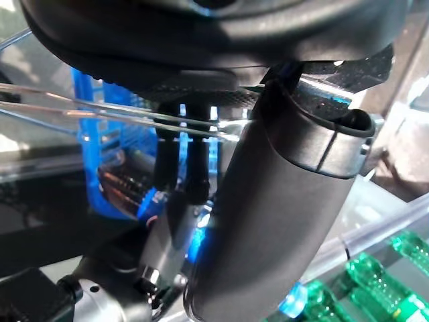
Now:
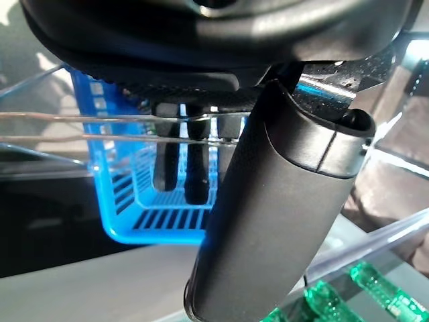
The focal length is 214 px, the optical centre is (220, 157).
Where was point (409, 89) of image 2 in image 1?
out of view
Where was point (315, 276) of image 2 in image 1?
[357, 249]
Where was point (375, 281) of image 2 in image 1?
[421, 250]
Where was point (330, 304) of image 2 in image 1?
[375, 276]
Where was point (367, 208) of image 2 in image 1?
[402, 174]
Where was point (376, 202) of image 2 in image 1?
[412, 167]
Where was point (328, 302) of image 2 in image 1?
[372, 275]
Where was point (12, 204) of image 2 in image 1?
[54, 198]
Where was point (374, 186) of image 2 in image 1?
[409, 149]
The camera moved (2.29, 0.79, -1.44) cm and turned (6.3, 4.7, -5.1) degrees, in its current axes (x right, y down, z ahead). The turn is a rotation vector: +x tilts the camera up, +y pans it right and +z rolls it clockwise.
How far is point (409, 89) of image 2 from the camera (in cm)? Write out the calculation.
In image 1: out of view, so can't triangulate
Depth by eye ≈ 87.7 cm
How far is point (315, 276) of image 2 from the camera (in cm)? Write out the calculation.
In image 1: (357, 249)
Lens distortion: small
With the camera's turn undone = (357, 249) rotated by (-6.3, -4.7, 5.1) degrees = (331, 285)
Parallax in x = 331 - 315 = 16 px
Pixels from centre = 331 - 220 = 111 px
Depth = (focal length · move right - pixels from centre · move ahead) / parallax = (214 · 2.29 - 111 · (-1.44)) / 16 = (490.06 - (-159.84)) / 16 = 649.9 / 16 = 40.6 cm
